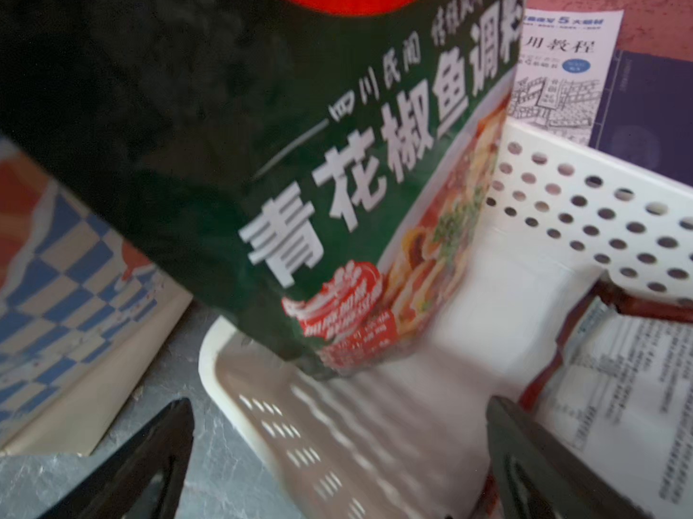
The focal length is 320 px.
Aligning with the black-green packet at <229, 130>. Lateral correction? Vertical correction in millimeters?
left 22, then up 77
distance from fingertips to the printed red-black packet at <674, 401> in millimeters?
161
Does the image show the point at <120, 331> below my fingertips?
no
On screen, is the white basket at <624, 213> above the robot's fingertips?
yes
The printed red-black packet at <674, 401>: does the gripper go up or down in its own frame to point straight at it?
down
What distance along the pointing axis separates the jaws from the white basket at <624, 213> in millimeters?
112
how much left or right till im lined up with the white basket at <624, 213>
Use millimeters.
right 169
